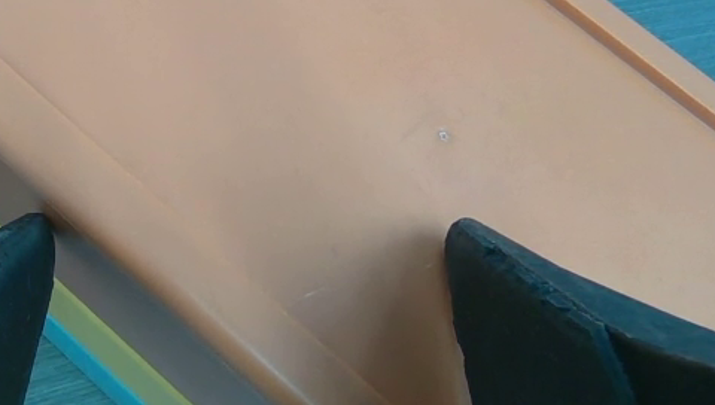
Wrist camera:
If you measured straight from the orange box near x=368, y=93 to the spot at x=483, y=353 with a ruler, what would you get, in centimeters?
6.8 cm
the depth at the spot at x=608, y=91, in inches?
7.6 in
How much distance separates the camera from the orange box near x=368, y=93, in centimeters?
16.2 cm
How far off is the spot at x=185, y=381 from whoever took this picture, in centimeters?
16.3 cm
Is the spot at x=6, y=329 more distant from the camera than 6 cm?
yes
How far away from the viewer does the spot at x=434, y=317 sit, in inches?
5.7 in
